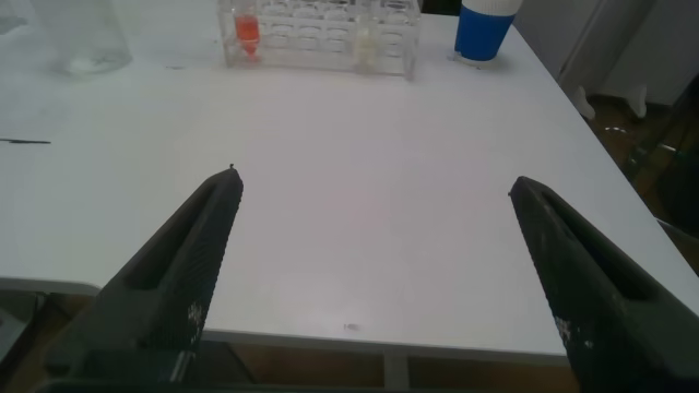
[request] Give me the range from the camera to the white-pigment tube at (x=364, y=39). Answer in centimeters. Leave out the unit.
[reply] 42.2
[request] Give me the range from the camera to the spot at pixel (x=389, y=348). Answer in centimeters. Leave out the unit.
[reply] 22.1
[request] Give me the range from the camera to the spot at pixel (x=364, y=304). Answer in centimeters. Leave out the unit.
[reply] 23.6
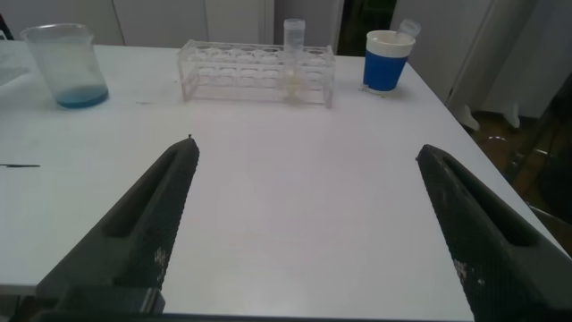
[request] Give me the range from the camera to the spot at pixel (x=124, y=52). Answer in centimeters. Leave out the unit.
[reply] 62.0
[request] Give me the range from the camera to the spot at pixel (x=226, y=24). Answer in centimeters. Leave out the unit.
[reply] 118.6
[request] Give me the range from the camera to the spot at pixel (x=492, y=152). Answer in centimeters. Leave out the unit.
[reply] 153.5
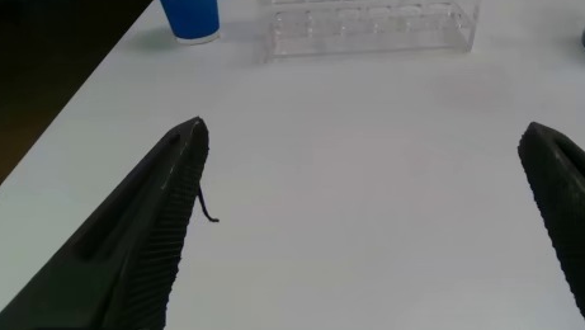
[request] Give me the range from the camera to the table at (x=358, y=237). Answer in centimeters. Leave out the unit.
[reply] 27.6
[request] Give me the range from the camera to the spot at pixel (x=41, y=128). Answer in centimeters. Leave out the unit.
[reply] 177.8
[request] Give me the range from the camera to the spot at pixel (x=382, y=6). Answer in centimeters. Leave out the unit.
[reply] 43.6
